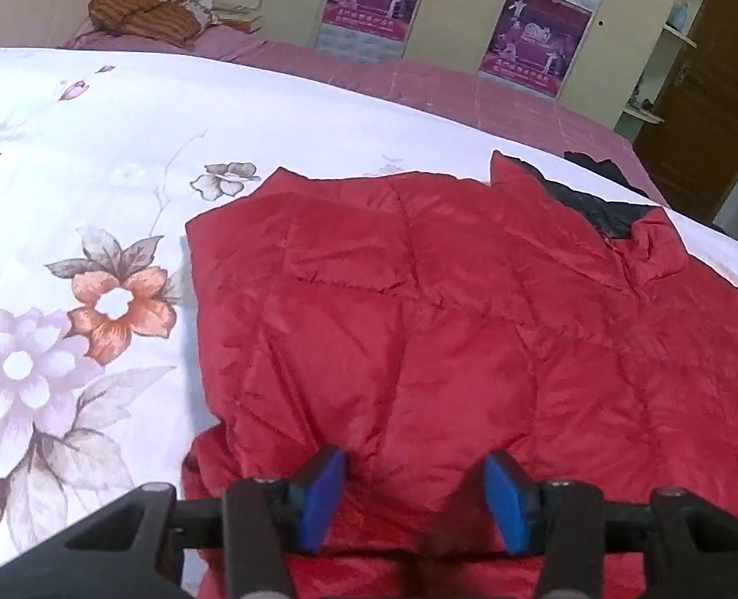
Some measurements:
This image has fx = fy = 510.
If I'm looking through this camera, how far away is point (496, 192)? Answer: 304 millimetres, roughly.
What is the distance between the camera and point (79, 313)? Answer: Close to 196 millimetres.
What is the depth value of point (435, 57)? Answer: 2082 millimetres.
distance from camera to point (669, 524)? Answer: About 73 millimetres from the camera.
